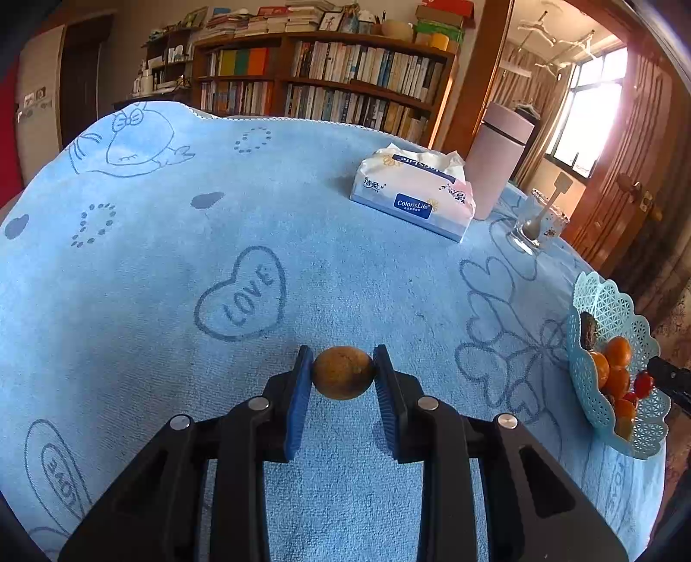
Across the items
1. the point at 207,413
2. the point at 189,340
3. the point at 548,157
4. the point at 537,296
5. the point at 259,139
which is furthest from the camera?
the point at 548,157

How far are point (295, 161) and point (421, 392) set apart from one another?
1.013 feet

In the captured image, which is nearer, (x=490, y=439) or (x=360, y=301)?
(x=490, y=439)

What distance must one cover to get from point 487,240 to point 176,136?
0.449m

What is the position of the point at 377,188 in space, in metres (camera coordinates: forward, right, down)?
(0.251, 0.035, -0.096)

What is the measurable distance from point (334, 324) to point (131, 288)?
148 millimetres

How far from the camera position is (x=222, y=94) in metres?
1.261

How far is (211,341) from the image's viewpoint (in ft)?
0.455

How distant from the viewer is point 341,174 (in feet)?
1.015

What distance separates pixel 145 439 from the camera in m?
0.090

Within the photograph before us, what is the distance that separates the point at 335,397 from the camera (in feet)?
0.378

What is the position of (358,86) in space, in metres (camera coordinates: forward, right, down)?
(0.952, 0.071, -0.890)

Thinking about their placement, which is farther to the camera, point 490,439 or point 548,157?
point 548,157

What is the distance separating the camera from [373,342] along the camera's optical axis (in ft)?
0.538

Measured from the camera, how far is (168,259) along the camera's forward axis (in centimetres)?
16.9

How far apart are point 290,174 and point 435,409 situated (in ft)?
0.936

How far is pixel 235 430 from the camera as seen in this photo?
0.209ft

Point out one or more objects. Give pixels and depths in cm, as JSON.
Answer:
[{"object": "pink cylindrical flask", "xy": [496, 157], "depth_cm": 26.0}, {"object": "spoon", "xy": [538, 225], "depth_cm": 27.9}, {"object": "light blue printed towel cloth", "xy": [172, 259], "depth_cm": 17.0}, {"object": "white tissue pack", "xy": [412, 196], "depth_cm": 24.5}, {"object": "brown oval kiwi-like fruit", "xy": [343, 373], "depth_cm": 11.0}]
